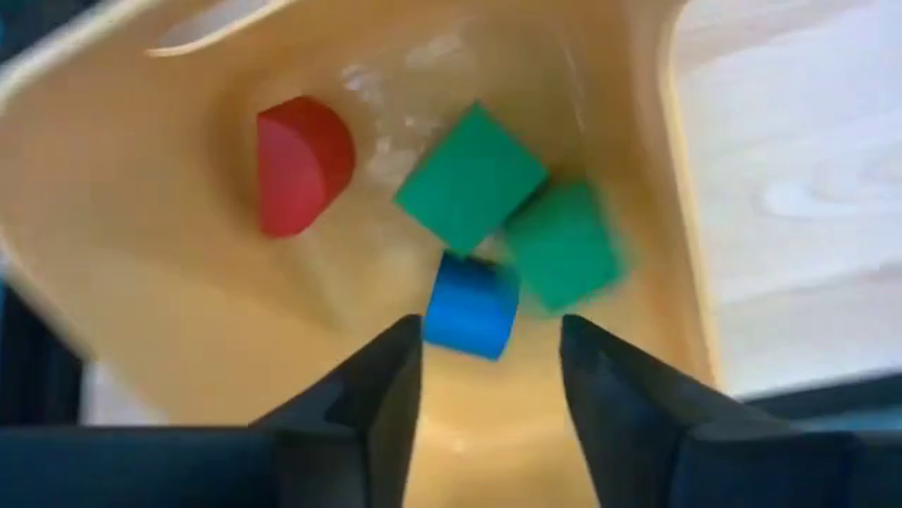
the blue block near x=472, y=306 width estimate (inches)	1
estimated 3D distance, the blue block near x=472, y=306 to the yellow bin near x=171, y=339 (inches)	3
